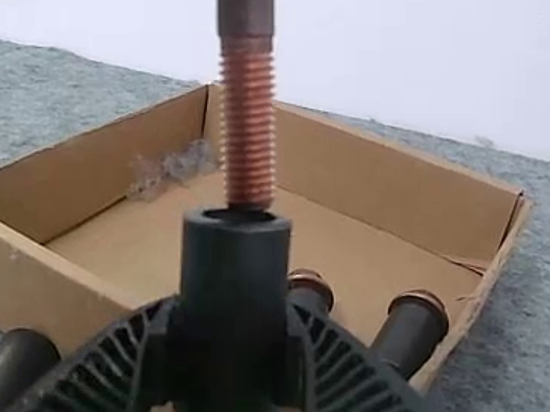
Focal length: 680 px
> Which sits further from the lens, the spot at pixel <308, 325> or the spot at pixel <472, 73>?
That would be the spot at pixel <472, 73>.
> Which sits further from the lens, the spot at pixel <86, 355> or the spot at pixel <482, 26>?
That would be the spot at pixel <482, 26>.
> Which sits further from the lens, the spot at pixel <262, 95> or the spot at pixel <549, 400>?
That would be the spot at pixel <549, 400>.
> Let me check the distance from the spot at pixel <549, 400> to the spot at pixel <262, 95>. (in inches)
Around 7.5in.
